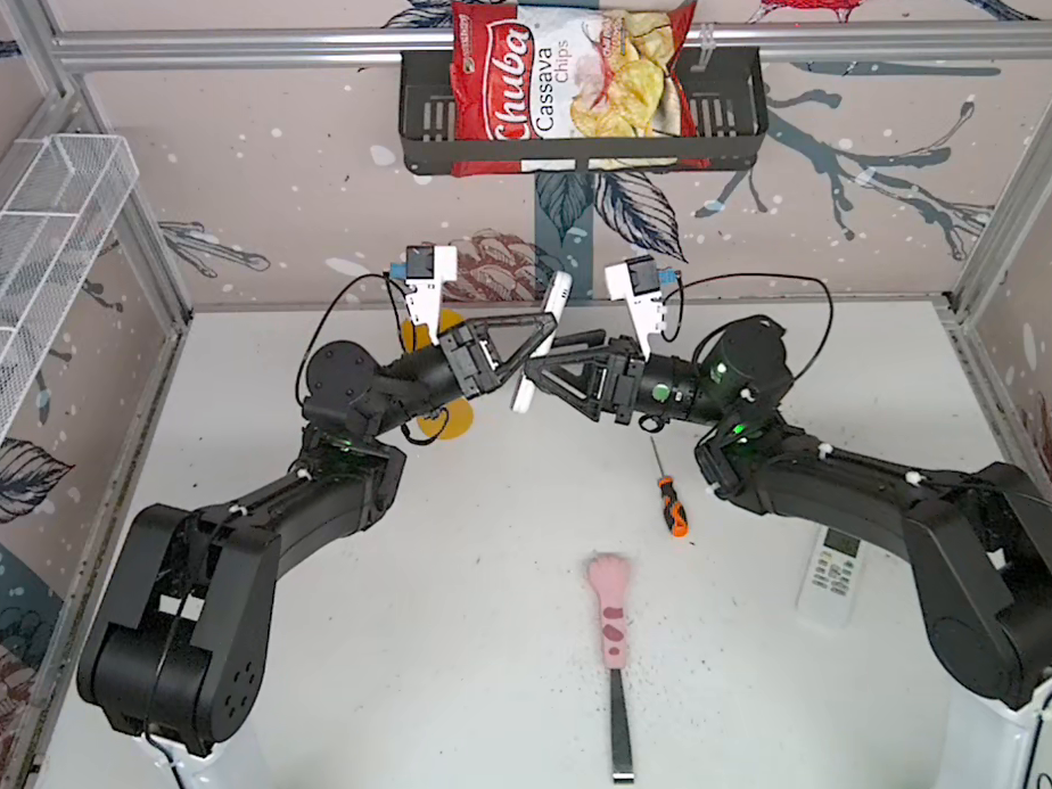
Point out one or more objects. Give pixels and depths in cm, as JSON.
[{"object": "white battery cover", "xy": [585, 545], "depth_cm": 98.3}]
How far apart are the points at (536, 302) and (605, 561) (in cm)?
47.2
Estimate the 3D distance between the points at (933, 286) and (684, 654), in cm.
73.5
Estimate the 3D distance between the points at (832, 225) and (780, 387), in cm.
59.6
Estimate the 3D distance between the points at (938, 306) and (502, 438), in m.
0.698
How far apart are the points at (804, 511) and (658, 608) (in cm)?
31.0
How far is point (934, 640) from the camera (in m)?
0.550
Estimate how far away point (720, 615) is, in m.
0.926
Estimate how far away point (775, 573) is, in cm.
94.8
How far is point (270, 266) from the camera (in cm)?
123.3
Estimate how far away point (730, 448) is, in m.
0.740
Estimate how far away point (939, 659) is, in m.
0.556
